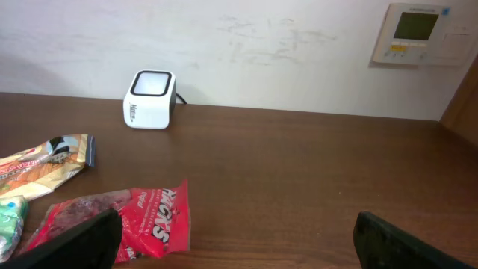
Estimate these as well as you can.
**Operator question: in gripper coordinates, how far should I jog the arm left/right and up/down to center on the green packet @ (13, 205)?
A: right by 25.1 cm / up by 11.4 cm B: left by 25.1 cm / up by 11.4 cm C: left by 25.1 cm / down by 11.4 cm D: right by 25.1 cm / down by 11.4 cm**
C

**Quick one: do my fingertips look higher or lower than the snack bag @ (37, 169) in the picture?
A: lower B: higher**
A

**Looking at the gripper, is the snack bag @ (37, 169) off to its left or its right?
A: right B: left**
B

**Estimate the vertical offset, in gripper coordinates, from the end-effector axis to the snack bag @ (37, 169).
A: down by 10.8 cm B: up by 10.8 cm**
A

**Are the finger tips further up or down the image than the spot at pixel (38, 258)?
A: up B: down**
A

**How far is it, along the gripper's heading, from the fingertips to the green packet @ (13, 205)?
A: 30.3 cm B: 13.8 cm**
B

